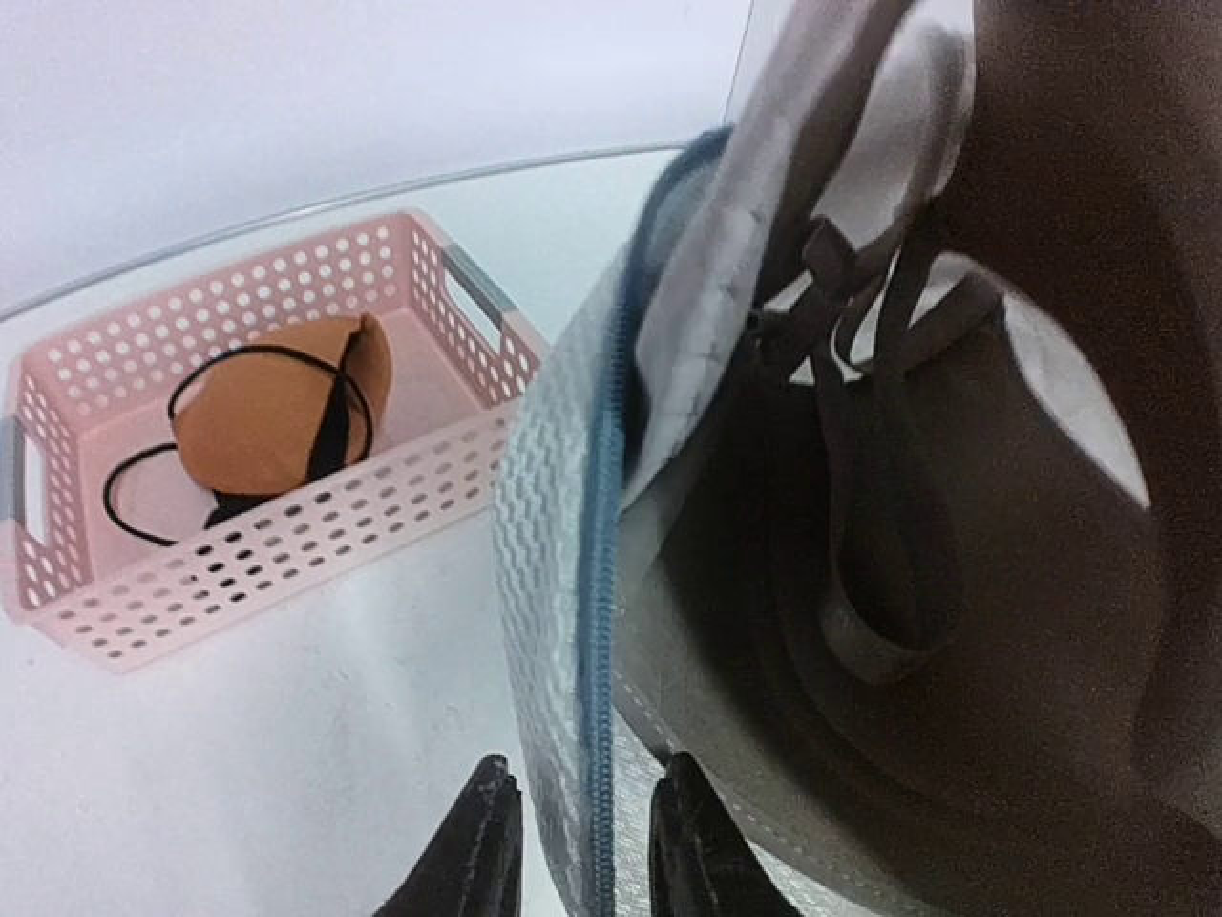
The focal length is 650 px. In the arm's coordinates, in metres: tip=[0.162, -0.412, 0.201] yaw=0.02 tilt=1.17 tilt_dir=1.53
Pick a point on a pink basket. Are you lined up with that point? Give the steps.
Pink basket: at (121, 600)
Going straight down, the gripper lands at: (528, 869)
Offset right in the image: about -0.188 m
Offset up in the image: about 0.078 m
Image right, in the arm's axes = (cos(yaw), sin(yaw)) = (cos(0.02), sin(0.02)) = (1.000, 0.020)
Image up, in the arm's axes = (-sin(yaw), cos(yaw)) = (-0.020, 1.000)
Move = offset right * image right + offset up * image up = -0.188 * (1.000, 0.020) + 0.078 * (-0.020, 1.000) = (-0.190, 0.074) m
Target = tip + move = (0.162, -0.412) + (-0.190, 0.074) = (-0.028, -0.338) m
Distance to move = sqrt((-0.190)^2 + 0.074^2) = 0.204 m
Lined up (within 0.02 m)? 0.204 >= 0.02, so no
